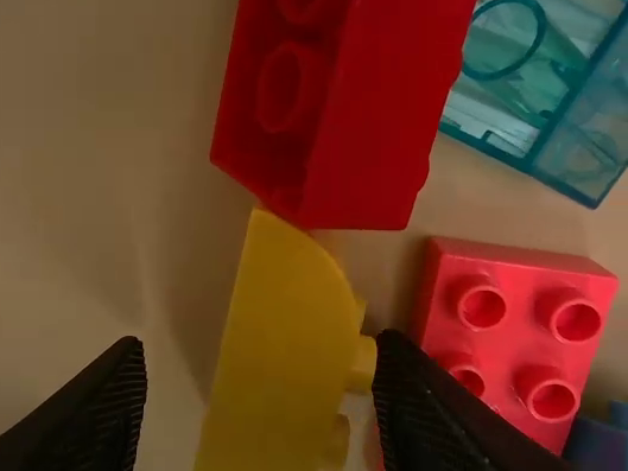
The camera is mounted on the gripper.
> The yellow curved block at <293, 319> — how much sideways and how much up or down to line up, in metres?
0.005 m to the right / 0.020 m up
